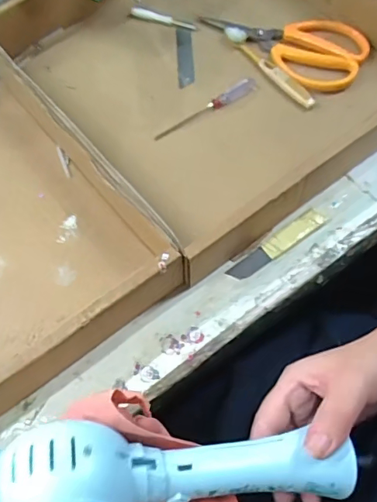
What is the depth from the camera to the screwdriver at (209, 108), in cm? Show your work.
Edges: (159, 140), (254, 81)
Physical size parallel to the image plane ≈ 11.8 cm
Size in the image = √((254 - 159)² + (140 - 81)²) = 112 px
Focal length ≈ 490 px
Distance = focal length × physical size / size in the image = 490 × 11.8 / 112 = 51.6 cm
